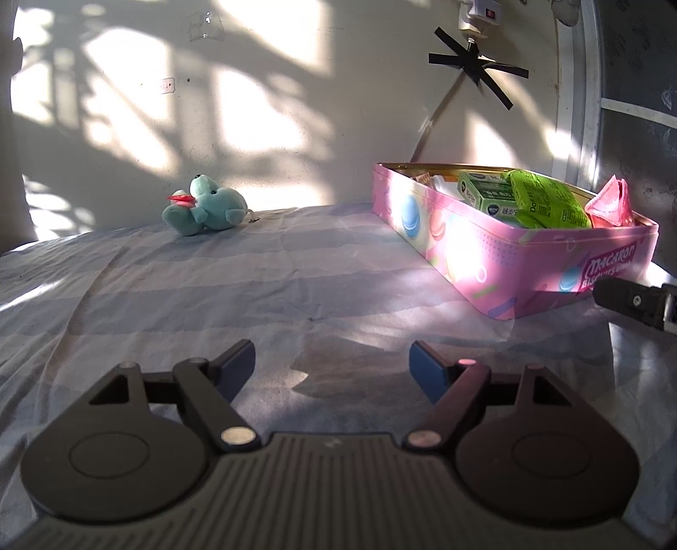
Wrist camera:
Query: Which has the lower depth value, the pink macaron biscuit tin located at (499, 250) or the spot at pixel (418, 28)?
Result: The pink macaron biscuit tin located at (499, 250)
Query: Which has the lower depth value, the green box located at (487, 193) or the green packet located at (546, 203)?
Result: The green packet
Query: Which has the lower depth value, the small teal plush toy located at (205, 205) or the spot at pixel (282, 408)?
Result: The spot at pixel (282, 408)
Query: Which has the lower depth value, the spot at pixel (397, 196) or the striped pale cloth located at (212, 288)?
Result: The striped pale cloth located at (212, 288)
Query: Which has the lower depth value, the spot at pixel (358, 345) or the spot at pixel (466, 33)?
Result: The spot at pixel (358, 345)
